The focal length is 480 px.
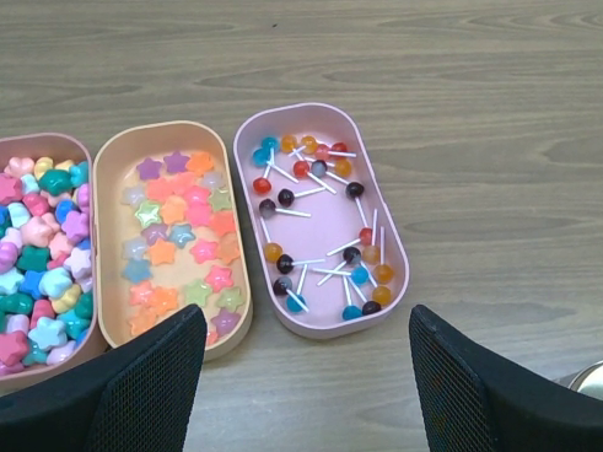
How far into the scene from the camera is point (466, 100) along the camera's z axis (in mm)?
467

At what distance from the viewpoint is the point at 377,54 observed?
19.37 inches

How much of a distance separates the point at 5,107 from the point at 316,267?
1.063 ft

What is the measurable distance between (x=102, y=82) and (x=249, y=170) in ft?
0.58

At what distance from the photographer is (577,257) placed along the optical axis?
39.2 cm

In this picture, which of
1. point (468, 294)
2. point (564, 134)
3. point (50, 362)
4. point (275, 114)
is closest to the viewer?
point (50, 362)

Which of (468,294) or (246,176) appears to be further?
(246,176)

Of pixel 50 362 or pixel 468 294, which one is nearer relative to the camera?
pixel 50 362

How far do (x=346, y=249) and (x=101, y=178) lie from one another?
7.79 inches

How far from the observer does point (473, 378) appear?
0.279ft

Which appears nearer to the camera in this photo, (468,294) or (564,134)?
(468,294)

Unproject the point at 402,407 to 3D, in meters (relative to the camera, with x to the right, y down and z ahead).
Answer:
(0.073, 0.131, 0.338)

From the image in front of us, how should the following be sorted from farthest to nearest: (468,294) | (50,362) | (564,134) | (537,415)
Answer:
(564,134) → (468,294) → (50,362) → (537,415)

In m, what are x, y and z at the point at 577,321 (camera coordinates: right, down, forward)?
(0.220, 0.076, 0.367)

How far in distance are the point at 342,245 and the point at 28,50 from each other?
14.35 inches

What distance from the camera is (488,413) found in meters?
0.08

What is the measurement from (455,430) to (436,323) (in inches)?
1.21

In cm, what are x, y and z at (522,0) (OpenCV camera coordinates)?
(24.5, -24.9, 53.2)

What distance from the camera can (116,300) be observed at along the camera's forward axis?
1.161 ft

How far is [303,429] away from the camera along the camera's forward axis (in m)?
0.33

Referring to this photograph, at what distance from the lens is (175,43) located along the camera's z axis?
1.624 feet

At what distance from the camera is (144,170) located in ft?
1.36

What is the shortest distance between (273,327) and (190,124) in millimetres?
174
